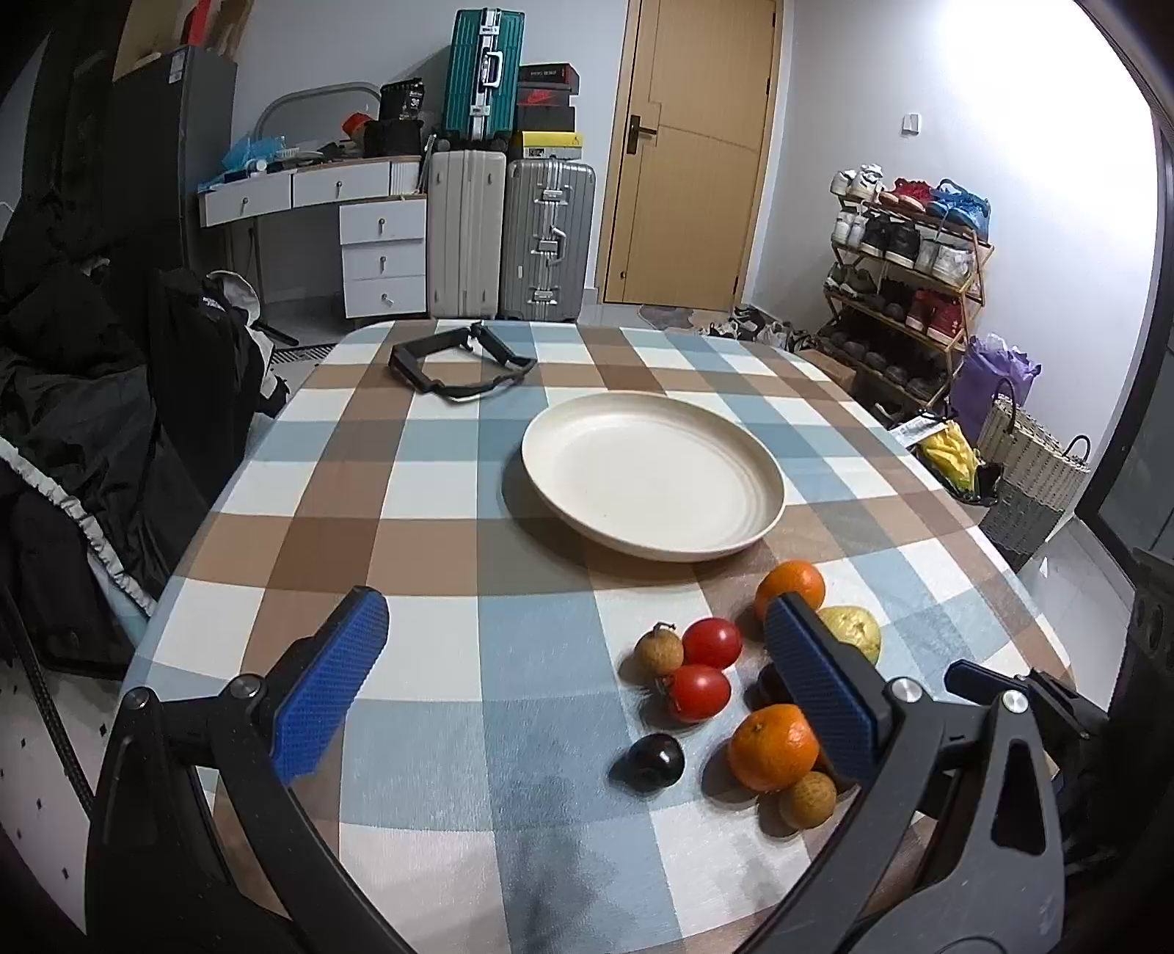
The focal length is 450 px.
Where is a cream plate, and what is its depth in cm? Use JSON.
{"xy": [650, 475], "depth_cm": 34.4}
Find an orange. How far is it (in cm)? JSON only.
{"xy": [772, 750], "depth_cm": 14.1}
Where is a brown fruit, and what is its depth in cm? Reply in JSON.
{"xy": [658, 650], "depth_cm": 19.6}
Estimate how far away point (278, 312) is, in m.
1.854
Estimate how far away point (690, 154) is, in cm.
197.9
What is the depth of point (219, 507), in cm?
25.8
